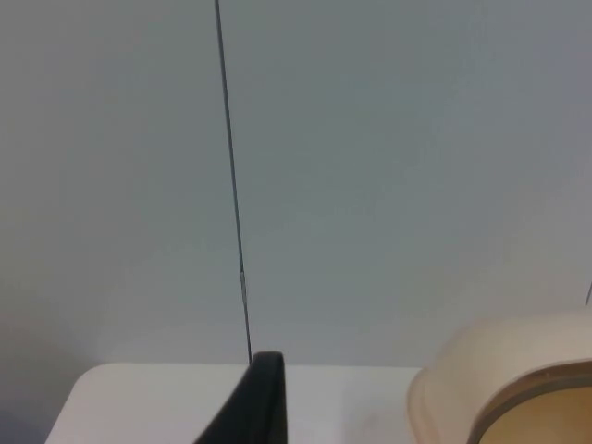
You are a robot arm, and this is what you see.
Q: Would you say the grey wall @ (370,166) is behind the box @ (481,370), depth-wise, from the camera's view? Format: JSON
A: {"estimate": true}
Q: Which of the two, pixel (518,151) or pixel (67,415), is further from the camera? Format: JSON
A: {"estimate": "pixel (67,415)"}
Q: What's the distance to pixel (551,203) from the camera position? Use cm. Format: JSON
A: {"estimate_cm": 57.5}
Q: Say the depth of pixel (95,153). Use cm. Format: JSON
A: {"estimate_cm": 55.5}
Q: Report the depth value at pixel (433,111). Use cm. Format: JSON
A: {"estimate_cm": 52.1}
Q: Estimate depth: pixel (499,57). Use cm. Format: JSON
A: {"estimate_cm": 49.2}
